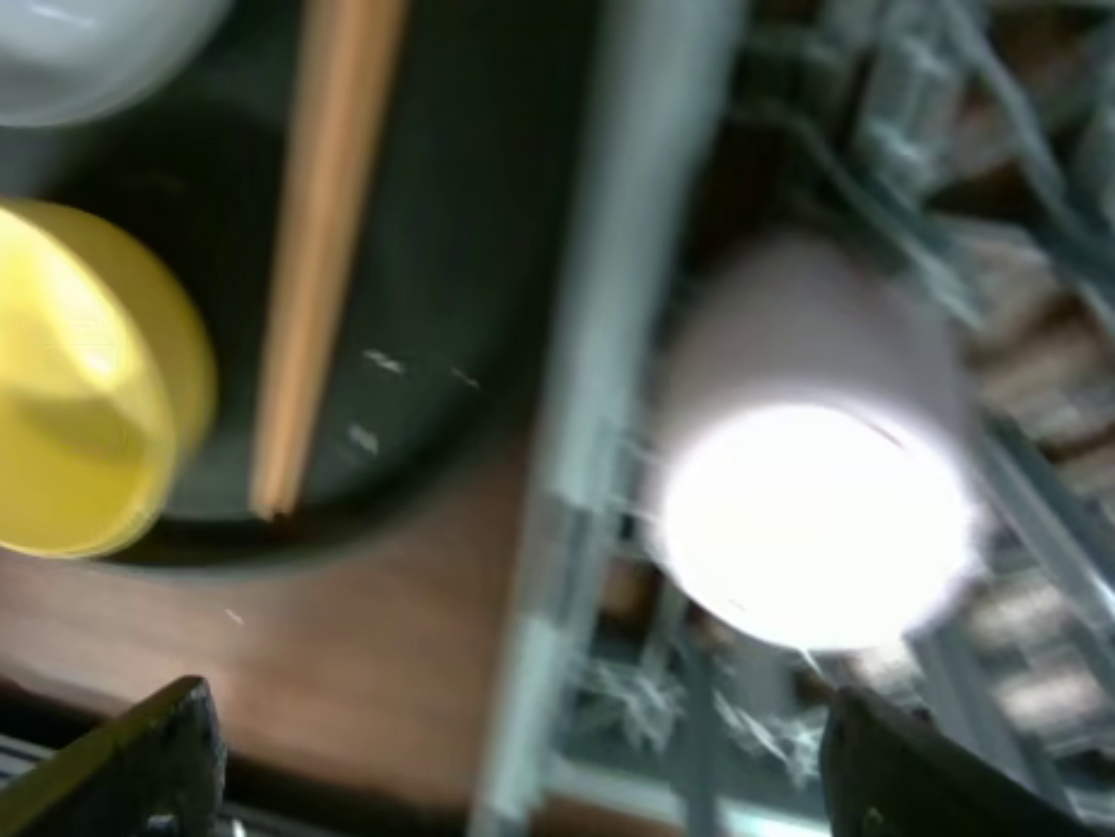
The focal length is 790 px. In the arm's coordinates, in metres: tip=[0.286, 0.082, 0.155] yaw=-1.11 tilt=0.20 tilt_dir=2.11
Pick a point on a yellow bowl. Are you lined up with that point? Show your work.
Yellow bowl: pixel (13, 342)
Where the gripper would land: (574, 473)
Gap right in the image ≈ -0.218 m
Gap up in the image ≈ -0.021 m (as if seen from straight overhead; perspective puts the point's pixel above the landing spot)
Image right, in the arm's axes = (cos(yaw), sin(yaw)) = (cos(-1.11), sin(-1.11)) = (0.445, -0.896)
Image up, in the arm's axes = (-sin(yaw), cos(yaw)) = (0.896, 0.445)
Move = gap right × image right + gap up × image up = -0.218 × (0.445, -0.896) + (-0.021) × (0.896, 0.445) = (-0.116, 0.186) m
New position = tip + move = (0.286, 0.082) + (-0.116, 0.186) = (0.170, 0.268) m
Length of the move = √((-0.116)² + 0.186²) = 0.219 m
Lined up (within 0.02 m)? 0.219 ≥ 0.02, so no
